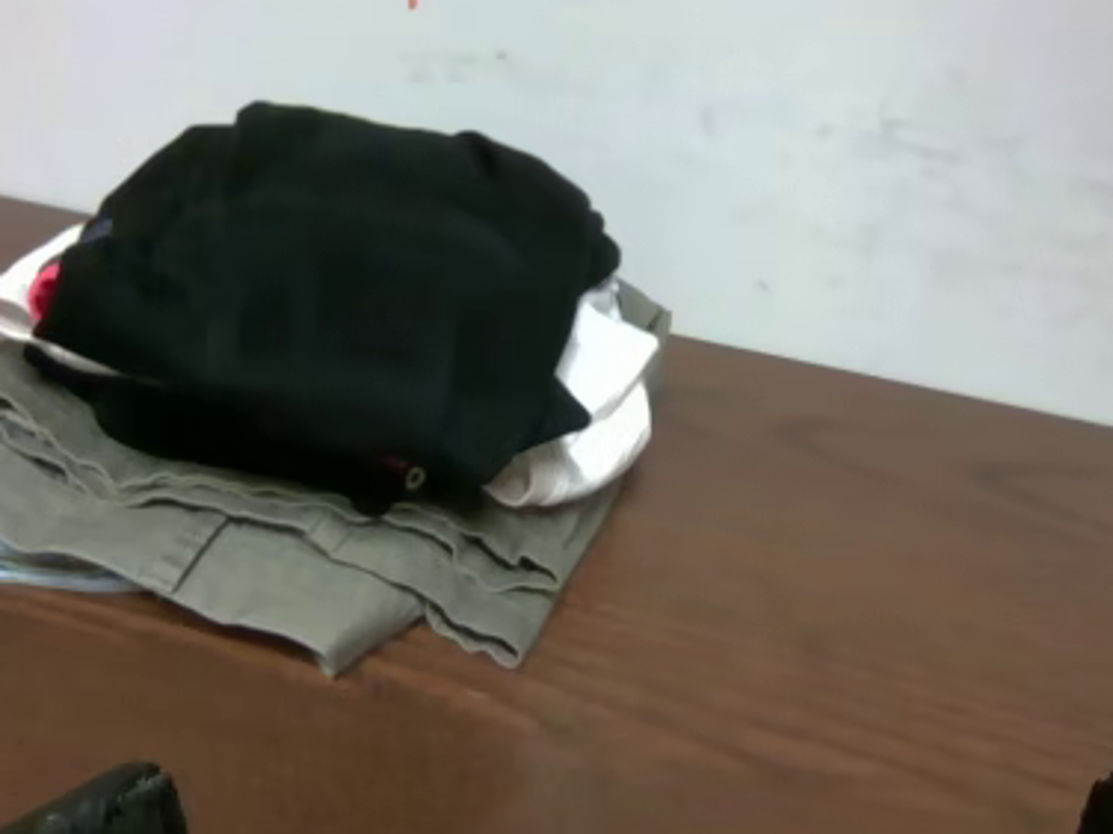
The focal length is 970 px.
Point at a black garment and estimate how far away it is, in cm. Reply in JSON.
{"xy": [341, 264], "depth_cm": 35.0}
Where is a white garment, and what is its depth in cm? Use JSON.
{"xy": [569, 468], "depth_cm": 37.6}
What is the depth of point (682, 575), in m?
0.404
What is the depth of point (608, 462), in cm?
39.7
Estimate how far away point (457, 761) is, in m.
0.302
